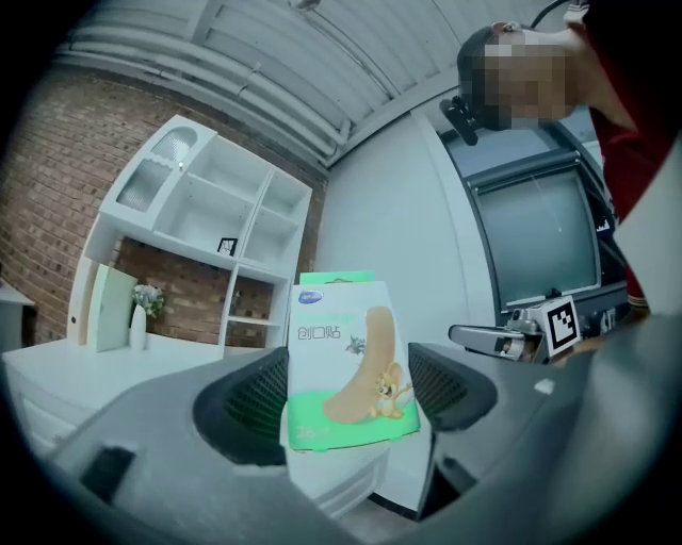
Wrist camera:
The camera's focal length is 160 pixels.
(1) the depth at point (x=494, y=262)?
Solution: 0.660 metres
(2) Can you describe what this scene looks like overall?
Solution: A gripper is holding a white and green box with a cartoon mouse on it, in a room with a brick wall and a white ceiling. White shelving and a desk with flowers in a vase are on the left. On the right, someone in a red top with a blurred face is near a large dark-framed screen.
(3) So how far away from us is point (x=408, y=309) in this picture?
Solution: 0.690 metres
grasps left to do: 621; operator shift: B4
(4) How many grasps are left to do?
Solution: There are 621 grasps left to do.
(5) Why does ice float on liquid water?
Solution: Ice floats because it is less dense than liquid water.
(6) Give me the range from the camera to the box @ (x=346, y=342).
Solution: 0.091 metres
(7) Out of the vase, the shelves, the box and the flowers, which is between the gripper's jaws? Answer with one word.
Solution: Box
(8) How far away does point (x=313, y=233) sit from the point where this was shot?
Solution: 1.389 metres
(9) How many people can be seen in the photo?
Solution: One person
